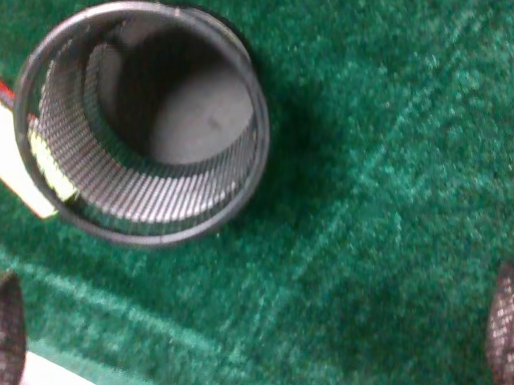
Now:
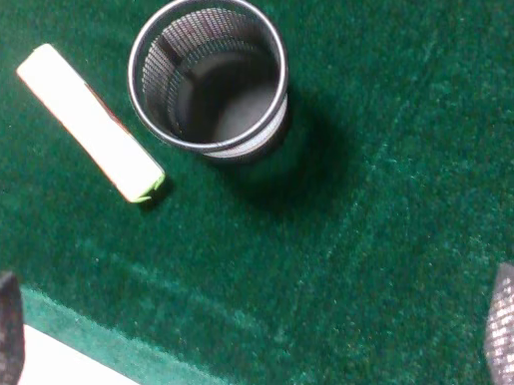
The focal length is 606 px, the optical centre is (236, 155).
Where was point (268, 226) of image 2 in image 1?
[226, 241]
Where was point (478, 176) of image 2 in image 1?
[492, 194]
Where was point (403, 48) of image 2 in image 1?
[426, 17]
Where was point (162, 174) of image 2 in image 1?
hidden
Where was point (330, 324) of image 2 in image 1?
[294, 346]
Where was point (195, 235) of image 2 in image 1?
[132, 248]
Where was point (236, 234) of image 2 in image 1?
[184, 249]
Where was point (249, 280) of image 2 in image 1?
[200, 299]
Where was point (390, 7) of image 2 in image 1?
out of view
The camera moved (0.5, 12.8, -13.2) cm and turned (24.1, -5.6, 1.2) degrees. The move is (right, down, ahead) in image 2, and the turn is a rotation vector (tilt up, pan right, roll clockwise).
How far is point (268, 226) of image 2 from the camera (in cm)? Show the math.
In image 1: (226, 241)
Lens distortion: small
Without the rotation = (226, 241) rotated by (-24.1, 5.6, -1.2) degrees = (295, 537)
Parallax in y = 537 - 226 = 311 px
Pixels from centre = 537 - 155 = 382 px
Depth = (focal length * move down - pixels from centre * move ahead) / parallax = (606 * 12.8 - 382 * (-13.2)) / 311 = (7756.8 - (-5042.4)) / 311 = 12799.2 / 311 = 41.2 cm
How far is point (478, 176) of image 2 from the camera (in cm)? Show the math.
In image 1: (492, 194)
Lens distortion: small
Without the rotation = (492, 194) rotated by (-24.1, 5.6, -1.2) degrees = (609, 477)
Parallax in y = 477 - 176 = 301 px
Pixels from centre = 477 - 155 = 322 px
Depth = (focal length * move down - pixels from centre * move ahead) / parallax = (606 * 12.8 - 322 * (-13.2)) / 301 = (7756.8 - (-4250.4)) / 301 = 12007.2 / 301 = 39.9 cm
